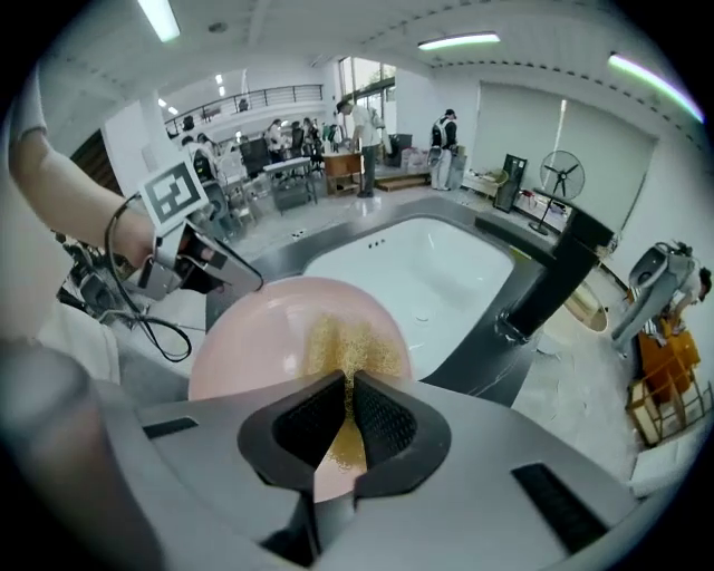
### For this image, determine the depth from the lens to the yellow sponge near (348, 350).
0.11 m

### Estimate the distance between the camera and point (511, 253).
0.32 m

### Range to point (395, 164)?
3.47 m

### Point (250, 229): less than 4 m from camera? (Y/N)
Y

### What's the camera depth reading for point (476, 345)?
0.19 m

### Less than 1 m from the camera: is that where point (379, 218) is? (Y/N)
Y

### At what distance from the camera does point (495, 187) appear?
2.48 m

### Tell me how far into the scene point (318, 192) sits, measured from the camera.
2.92 m

